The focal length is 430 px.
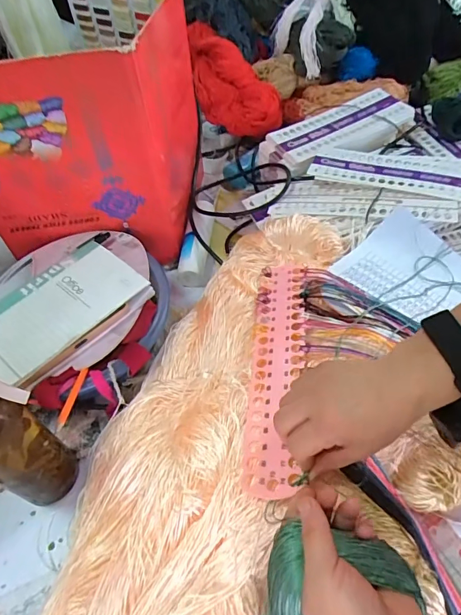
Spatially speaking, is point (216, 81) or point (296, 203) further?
point (216, 81)

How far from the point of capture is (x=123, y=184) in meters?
0.569

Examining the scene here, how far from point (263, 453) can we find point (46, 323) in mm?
289

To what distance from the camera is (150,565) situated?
14.45 inches

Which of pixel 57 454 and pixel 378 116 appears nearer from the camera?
pixel 57 454

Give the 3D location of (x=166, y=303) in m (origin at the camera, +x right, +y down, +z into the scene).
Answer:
(-0.086, -0.005, 0.573)

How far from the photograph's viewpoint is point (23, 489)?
0.429m

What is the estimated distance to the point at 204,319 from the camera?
21.05 inches

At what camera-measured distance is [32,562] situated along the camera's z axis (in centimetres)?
43.5

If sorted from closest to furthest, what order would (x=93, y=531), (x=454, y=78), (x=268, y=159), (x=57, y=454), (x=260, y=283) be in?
1. (x=93, y=531)
2. (x=57, y=454)
3. (x=260, y=283)
4. (x=268, y=159)
5. (x=454, y=78)

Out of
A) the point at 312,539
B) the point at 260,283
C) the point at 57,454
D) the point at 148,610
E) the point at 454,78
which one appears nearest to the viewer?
the point at 312,539

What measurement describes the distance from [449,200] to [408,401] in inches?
15.86

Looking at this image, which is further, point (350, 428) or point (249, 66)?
point (249, 66)

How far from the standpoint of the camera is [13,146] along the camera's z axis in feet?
1.678

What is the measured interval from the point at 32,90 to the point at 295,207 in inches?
14.73

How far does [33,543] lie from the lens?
1.465ft

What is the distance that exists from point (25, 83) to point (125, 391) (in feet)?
1.196

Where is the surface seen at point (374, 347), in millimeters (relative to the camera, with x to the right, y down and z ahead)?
(145, 41, 430)

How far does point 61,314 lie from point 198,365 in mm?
172

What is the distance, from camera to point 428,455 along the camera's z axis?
39.2cm

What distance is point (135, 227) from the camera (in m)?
0.628

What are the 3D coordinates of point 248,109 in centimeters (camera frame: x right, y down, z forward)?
(3.5, -39.0, 84.3)

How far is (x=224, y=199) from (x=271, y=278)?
0.300 meters
